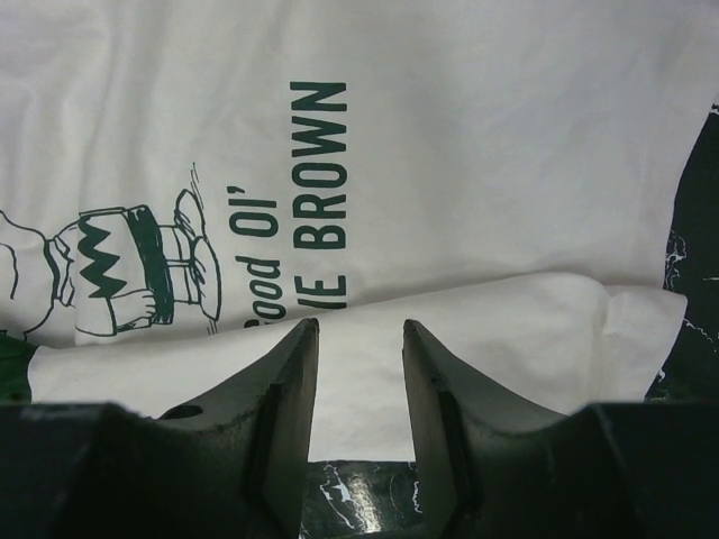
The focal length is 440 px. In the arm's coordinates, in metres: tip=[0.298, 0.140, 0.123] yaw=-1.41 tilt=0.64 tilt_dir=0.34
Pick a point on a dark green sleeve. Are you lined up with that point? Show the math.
Dark green sleeve: at (16, 353)
Spot straight below the gripper: (386, 261)
Error right in the picture: about -0.232 m
Error up in the picture: about -0.058 m
Picture right, in the arm's axes = (cos(yaw), sin(yaw)) = (cos(-1.41), sin(-1.41)) = (0.160, -0.987)
Picture up, in the arm's axes = (-sin(yaw), cos(yaw)) = (0.987, 0.160)
Move = error right * picture right + error up * picture up = -0.232 * (0.160, -0.987) + (-0.058) * (0.987, 0.160) = (-0.094, 0.220) m
Goal = tip + move = (0.298, 0.140) + (-0.094, 0.220) = (0.204, 0.360) m
Length of the move = sqrt((-0.094)^2 + 0.220^2) = 0.239 m
Lined up (within 0.02 m)? 0.239 >= 0.02, so no
